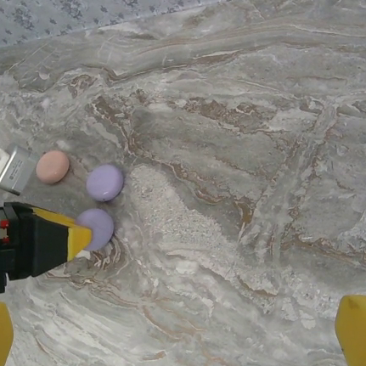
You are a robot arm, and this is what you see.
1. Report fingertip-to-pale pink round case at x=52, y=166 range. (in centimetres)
40.7
